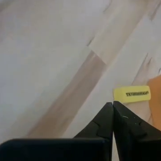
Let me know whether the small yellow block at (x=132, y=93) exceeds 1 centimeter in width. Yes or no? Yes.
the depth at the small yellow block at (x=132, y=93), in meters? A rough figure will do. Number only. 0.21
